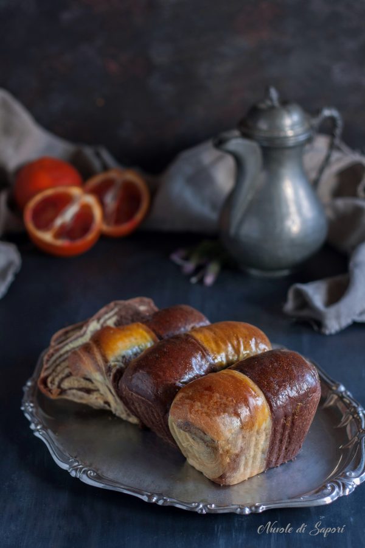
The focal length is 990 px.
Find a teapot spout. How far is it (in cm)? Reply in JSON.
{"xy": [243, 177], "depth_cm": 100.0}
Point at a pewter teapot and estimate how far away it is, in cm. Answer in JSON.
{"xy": [274, 188], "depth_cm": 99.9}
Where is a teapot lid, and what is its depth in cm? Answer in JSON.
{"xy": [276, 122], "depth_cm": 97.0}
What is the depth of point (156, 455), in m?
0.776
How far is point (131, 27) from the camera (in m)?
1.161
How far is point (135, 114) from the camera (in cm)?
121.2
